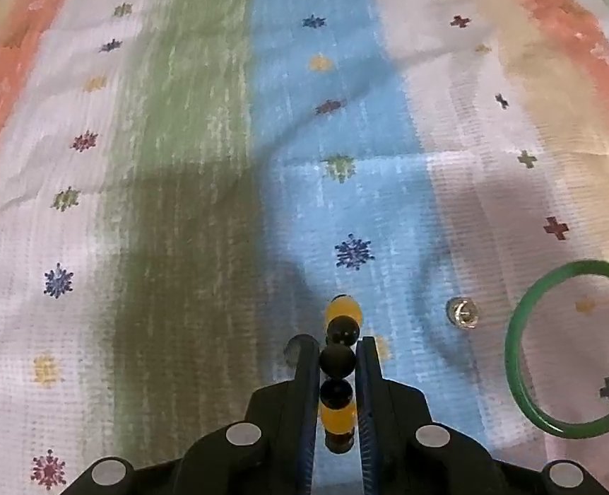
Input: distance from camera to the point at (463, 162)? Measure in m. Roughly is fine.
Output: Estimated at 0.28 meters.
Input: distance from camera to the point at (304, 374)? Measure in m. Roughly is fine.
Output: Estimated at 0.10 meters.
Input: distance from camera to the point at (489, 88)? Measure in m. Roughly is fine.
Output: Estimated at 0.31 meters.
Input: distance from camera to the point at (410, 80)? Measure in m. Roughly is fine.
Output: Estimated at 0.31 meters.
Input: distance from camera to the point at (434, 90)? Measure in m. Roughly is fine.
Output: Estimated at 0.31 meters.
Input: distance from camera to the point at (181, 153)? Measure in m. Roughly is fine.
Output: Estimated at 0.29 meters.
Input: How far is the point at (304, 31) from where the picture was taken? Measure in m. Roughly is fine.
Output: The depth is 0.35 meters.
